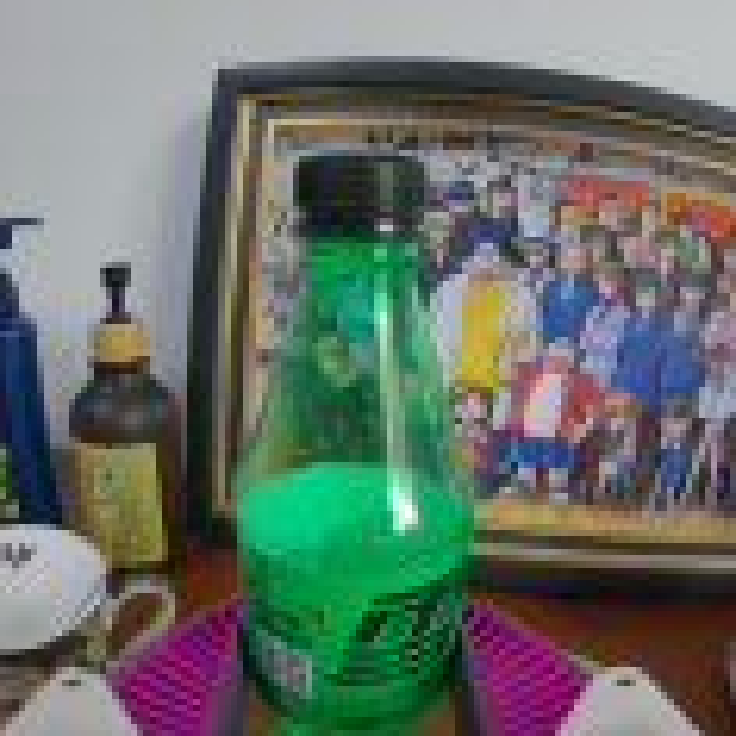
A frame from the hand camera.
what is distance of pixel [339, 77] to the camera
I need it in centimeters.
About 33 centimeters from the camera.

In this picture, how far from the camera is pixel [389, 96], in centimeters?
It's roughly 34 centimeters from the lens.

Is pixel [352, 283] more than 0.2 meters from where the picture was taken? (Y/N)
N

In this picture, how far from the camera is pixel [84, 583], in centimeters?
Its depth is about 21 centimeters.

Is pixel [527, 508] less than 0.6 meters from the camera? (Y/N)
Y

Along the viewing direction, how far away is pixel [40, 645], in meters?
0.16 meters.

